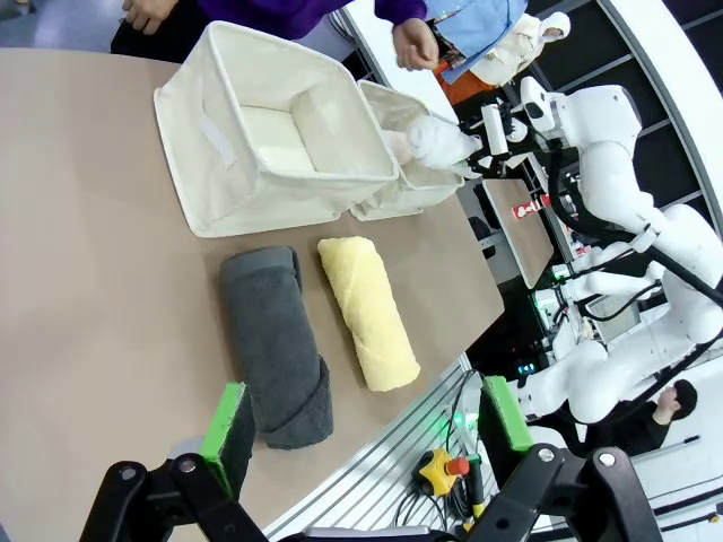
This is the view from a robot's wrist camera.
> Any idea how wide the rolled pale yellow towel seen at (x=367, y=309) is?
7.5 centimeters
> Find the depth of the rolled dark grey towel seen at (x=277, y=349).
38.7 centimeters
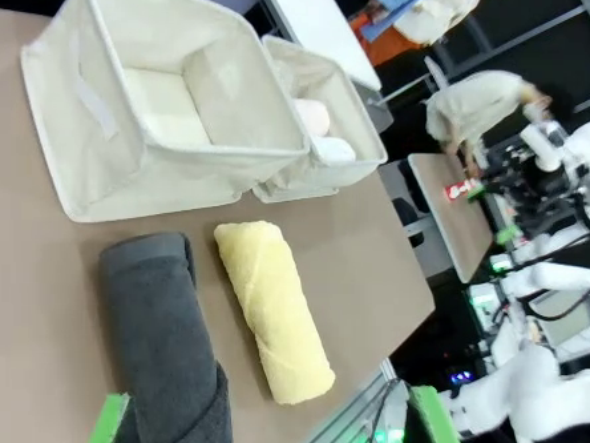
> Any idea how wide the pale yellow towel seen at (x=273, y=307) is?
7.6 centimeters
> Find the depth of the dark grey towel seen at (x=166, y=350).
38.8 centimeters
